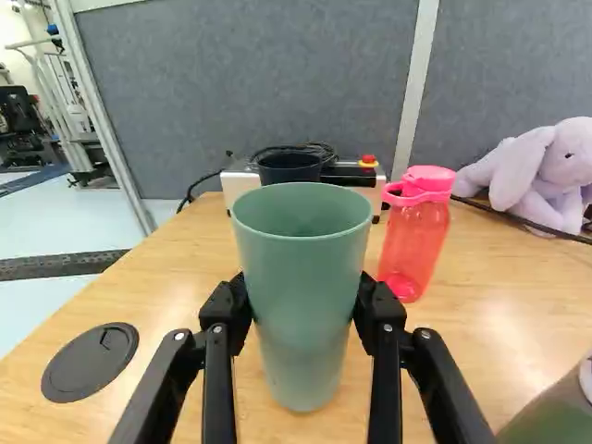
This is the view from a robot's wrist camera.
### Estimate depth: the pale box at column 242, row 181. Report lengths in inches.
approx. 18.8 in

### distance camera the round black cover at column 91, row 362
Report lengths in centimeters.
approx. 23.4 cm

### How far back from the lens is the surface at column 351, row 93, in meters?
approx. 0.543 m

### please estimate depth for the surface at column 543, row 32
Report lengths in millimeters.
approx. 443 mm

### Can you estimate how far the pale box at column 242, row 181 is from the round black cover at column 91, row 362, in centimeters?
approx. 36.3 cm

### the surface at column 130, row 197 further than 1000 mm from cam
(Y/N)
N

